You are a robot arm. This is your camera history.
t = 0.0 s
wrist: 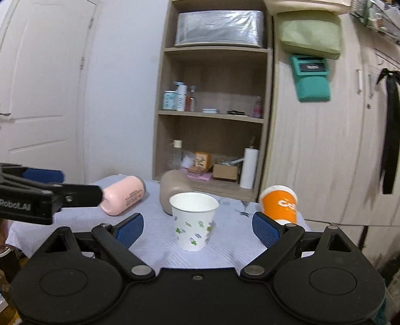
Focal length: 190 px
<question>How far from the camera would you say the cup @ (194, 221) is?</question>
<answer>Depth: 27.2 centimetres.</answer>
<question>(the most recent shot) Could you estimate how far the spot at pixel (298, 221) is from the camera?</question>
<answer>Depth: 41.3 centimetres.</answer>
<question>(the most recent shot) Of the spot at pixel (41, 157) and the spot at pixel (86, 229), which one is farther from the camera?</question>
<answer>The farther one is the spot at pixel (41, 157).</answer>
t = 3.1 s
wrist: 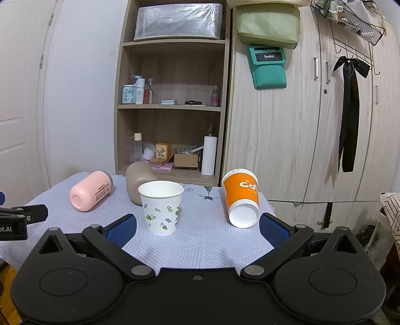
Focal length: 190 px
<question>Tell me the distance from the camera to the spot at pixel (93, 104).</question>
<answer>The camera is 114.7 centimetres from the spot at pixel (93, 104).</answer>
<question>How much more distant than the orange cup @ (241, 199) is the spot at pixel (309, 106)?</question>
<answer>Just about 33.3 centimetres.</answer>
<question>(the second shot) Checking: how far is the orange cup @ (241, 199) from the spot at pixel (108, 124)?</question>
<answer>The distance is about 113.3 centimetres.</answer>
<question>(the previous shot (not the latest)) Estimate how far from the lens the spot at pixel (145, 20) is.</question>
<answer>I'd say 111.5 centimetres.</answer>
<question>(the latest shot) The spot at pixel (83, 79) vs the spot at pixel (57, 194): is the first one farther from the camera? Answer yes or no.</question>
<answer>Yes.</answer>
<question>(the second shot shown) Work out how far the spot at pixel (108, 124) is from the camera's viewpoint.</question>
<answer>It's roughly 117.7 centimetres from the lens.</answer>
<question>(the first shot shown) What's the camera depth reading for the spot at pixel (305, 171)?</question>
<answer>Its depth is about 65.6 centimetres.</answer>
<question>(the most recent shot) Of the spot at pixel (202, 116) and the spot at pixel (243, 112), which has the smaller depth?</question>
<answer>The spot at pixel (243, 112) is in front.</answer>
